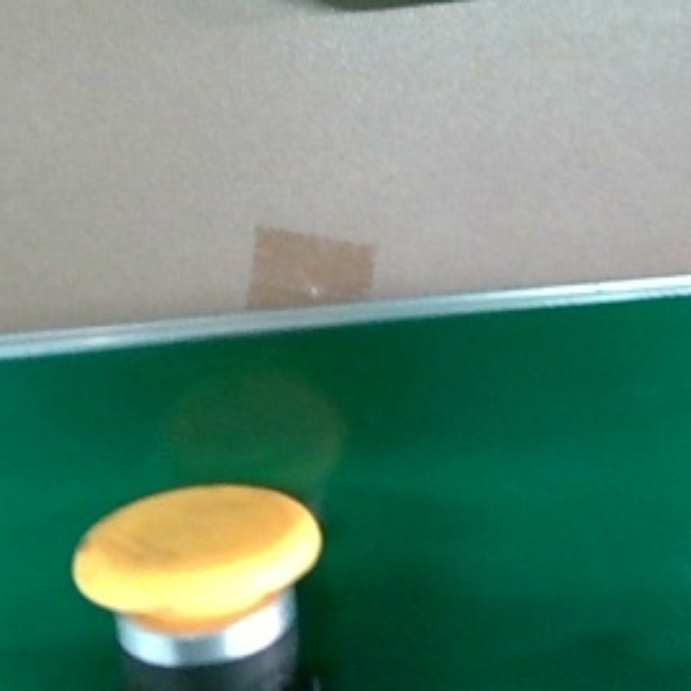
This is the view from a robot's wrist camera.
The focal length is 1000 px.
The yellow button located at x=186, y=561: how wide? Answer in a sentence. The span of the yellow button located at x=186, y=561 from edge to edge is 3.9 centimetres.
